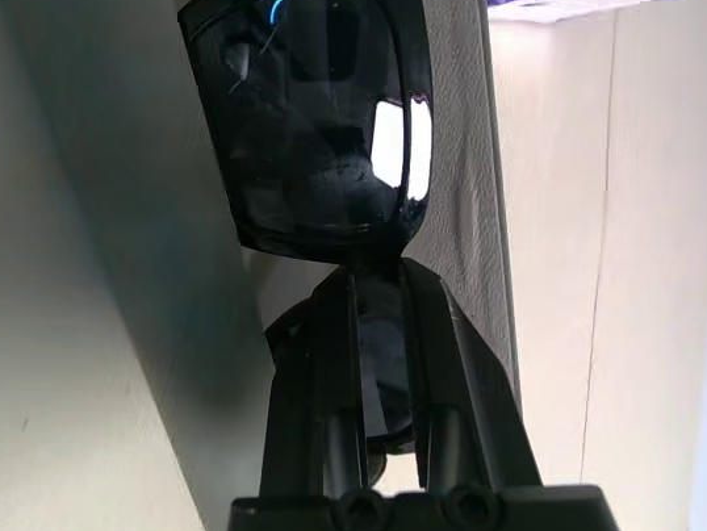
ok so point (460, 465) and the black sunglasses seen at (313, 121), which one is further away from the camera in this shot
the black sunglasses seen at (313, 121)
Verify: point (686, 137) has smaller depth from the camera than point (348, 132). Yes or no?
no
distance camera point (26, 330)
3.7 in
